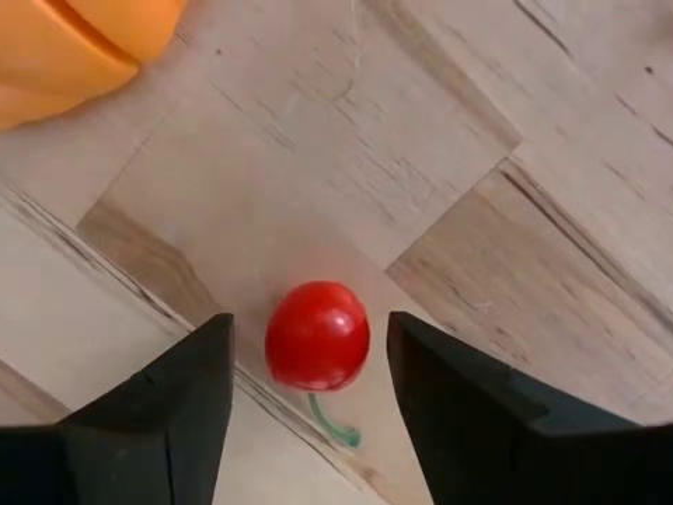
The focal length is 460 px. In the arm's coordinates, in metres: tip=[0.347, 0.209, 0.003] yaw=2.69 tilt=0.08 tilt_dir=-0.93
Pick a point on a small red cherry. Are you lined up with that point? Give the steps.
Small red cherry: pixel (317, 335)
Where the gripper would land: (318, 331)
Error right in the picture ~ -0.001 m
Error up in the picture ~ 0.005 m
Picture right, in the arm's axes = (cos(yaw), sin(yaw)) = (cos(2.69), sin(2.69)) = (-0.900, 0.436)
Picture up, in the arm's axes = (-sin(yaw), cos(yaw)) = (-0.436, -0.900)
Move = error right * picture right + error up * picture up = -0.001 * (-0.900, 0.436) + 0.005 * (-0.436, -0.900) = (-0.001, -0.005) m
Target = tip + move = (0.347, 0.209) + (-0.001, -0.005) = (0.346, 0.204) m
Length of the move = sqrt((-0.001)**2 + (-0.005)**2) = 0.005 m
Lined up (within 0.02 m)? 0.005 < 0.02, so yes
